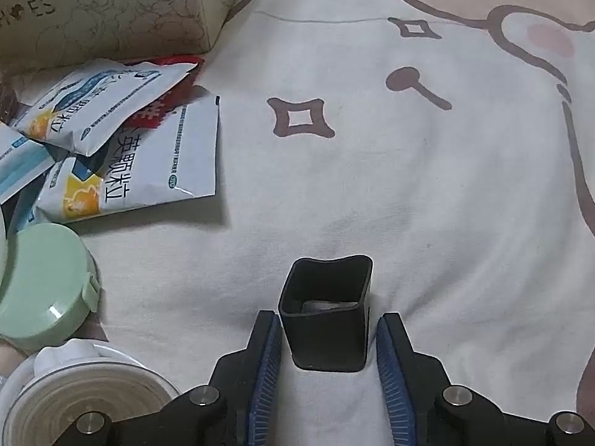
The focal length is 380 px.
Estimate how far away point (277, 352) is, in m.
0.110
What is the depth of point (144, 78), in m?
0.149
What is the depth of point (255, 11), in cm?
20.1
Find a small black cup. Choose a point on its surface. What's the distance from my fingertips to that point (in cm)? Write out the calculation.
Where the fingertips would meet: at (333, 331), depth ~ 12.9 cm
Small black cup: at (325, 293), depth ~ 11.3 cm
Ahead = object depth - fingertip depth = 11.3 - 12.9 = -1.6 cm
Right of the fingertips ~ -0.3 cm
Down from the fingertips ~ -1.6 cm
Total distance = sqrt(ahead**2 + right**2 + down**2) = sqrt((-1.6)**2 + (-0.3)**2 + (-1.6)**2) = 2.3 cm
